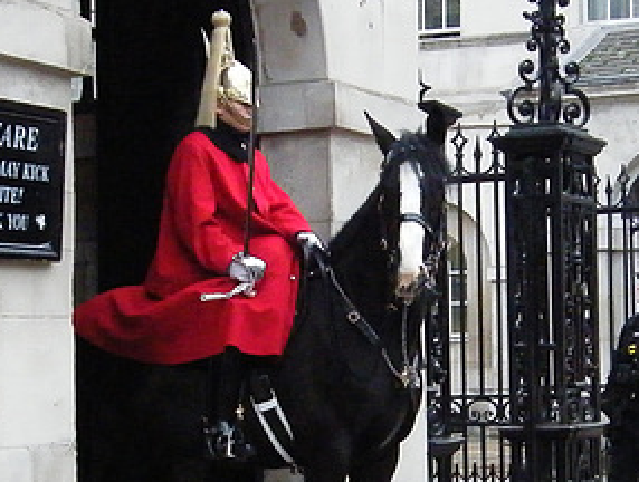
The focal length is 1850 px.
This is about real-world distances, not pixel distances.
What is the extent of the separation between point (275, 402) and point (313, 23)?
7.53 ft

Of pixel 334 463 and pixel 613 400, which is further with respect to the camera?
pixel 613 400

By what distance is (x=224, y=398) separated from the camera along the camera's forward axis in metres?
8.18

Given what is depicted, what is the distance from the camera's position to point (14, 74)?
7464mm

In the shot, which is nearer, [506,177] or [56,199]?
[56,199]

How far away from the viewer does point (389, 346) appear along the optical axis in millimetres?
8393

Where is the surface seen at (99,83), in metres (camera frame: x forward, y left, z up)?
(10.13, 1.18, 0.85)

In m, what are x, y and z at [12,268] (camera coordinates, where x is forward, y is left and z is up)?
(7.43, 1.21, -0.11)

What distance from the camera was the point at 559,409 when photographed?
1280cm

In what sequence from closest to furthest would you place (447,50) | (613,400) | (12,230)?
(12,230) < (613,400) < (447,50)

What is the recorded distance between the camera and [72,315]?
8236 mm

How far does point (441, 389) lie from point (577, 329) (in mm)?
1121

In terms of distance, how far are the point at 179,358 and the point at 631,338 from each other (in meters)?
4.60

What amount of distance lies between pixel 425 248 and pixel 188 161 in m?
1.15

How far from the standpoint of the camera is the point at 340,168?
958 cm

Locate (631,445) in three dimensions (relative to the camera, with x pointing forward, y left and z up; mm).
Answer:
(12146, -2072, -1360)

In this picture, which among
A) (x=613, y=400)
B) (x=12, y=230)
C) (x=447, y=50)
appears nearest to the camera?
(x=12, y=230)

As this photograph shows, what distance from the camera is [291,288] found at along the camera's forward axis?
8.32 meters

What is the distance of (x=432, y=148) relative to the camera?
26.8ft

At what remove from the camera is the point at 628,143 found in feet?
69.2

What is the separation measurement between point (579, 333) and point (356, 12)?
4056mm

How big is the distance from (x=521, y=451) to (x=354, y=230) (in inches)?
188
